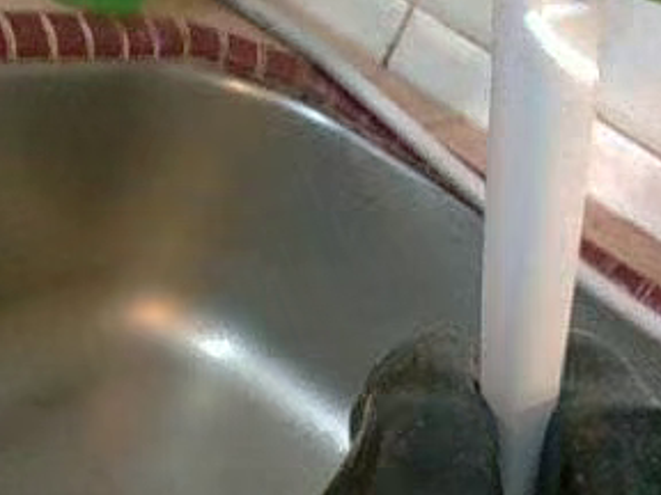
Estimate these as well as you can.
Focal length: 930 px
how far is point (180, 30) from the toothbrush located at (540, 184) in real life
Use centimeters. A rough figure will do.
Approx. 37 centimeters
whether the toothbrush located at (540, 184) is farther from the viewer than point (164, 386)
No
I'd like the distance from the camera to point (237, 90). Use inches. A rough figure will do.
Approx. 17 inches
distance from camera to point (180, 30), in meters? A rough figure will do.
Approx. 0.42 meters
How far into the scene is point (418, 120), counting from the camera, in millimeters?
Approx. 462 millimeters
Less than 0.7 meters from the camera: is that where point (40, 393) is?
Yes
